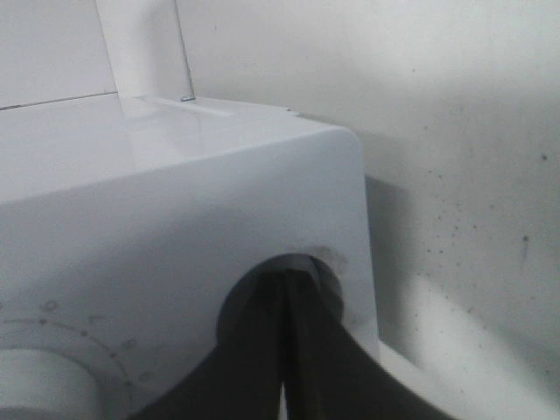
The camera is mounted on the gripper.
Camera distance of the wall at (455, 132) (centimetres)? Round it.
Its depth is about 10 cm.
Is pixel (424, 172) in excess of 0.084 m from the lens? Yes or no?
yes
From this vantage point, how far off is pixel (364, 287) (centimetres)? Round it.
It's about 12 cm away.
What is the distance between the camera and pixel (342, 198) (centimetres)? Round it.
Roughly 11 cm.
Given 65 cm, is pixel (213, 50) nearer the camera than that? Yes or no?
yes
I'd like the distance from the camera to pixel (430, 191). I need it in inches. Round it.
Looks like 4 in.
